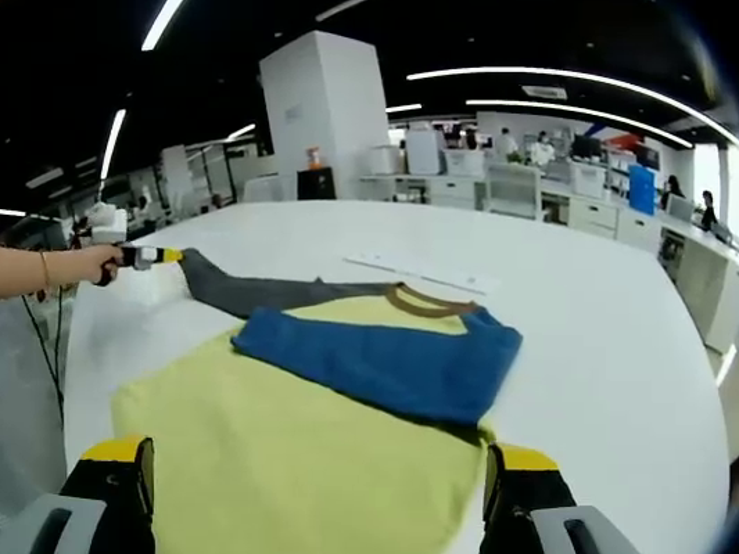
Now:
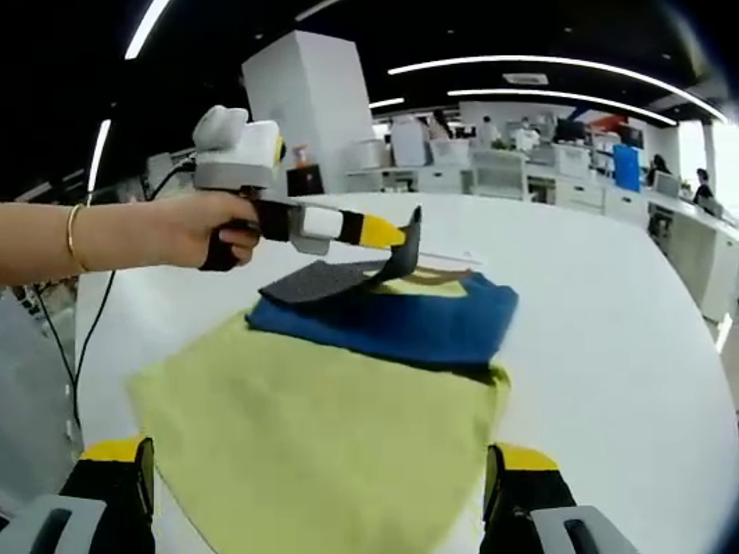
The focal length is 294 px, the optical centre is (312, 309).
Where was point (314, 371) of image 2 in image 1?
[291, 410]
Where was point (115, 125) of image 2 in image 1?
[129, 116]
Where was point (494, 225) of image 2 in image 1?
[504, 247]
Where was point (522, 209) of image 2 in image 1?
[532, 231]
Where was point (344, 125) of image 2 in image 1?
[360, 128]
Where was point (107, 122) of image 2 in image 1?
[122, 112]
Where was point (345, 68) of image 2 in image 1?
[364, 71]
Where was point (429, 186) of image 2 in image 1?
[441, 196]
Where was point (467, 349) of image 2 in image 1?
[457, 402]
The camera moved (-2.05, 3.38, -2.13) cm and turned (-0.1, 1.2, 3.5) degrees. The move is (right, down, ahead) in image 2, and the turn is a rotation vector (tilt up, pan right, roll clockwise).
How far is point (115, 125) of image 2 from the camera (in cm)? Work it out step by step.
Match in image 1: (129, 116)
Lens distortion: too large to triangulate
Depth by eye: about 319.4 cm
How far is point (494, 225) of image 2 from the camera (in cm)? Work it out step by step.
Match in image 1: (504, 247)
Lens distortion: too large to triangulate
Depth by eye: about 56.3 cm
